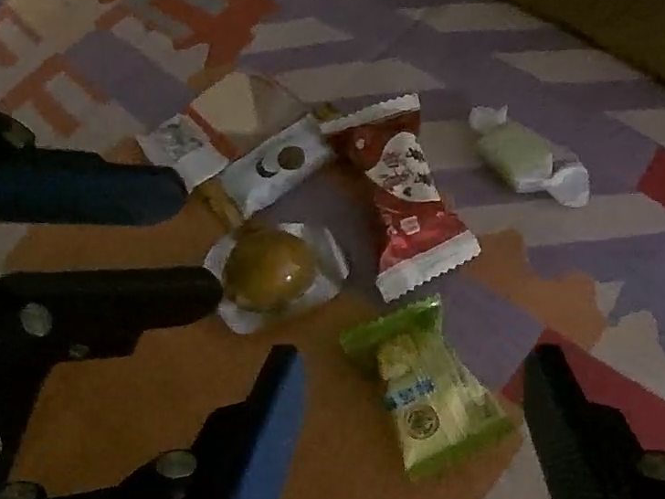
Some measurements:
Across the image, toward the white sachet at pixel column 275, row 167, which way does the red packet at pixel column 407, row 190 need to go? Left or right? left
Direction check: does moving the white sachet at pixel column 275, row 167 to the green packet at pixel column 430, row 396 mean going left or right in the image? right
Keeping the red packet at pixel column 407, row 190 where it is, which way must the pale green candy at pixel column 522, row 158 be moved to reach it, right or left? left
